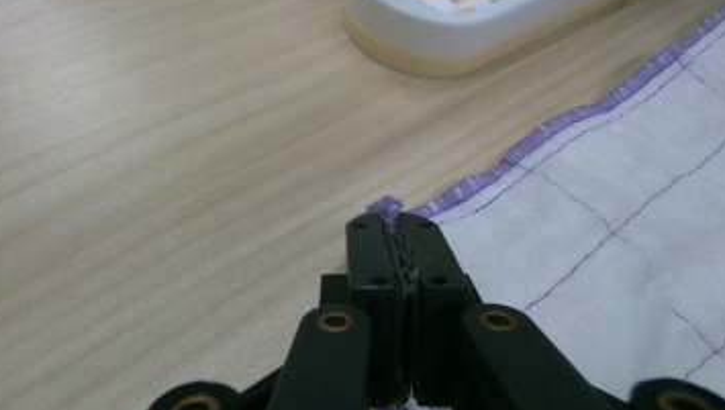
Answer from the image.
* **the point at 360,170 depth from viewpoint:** 0.150 meters
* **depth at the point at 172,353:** 0.111 meters
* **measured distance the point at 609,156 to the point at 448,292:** 0.119 meters
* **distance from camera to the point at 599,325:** 0.110 meters
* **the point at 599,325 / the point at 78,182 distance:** 0.153 meters
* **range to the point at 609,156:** 0.163 meters
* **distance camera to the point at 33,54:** 0.160 meters
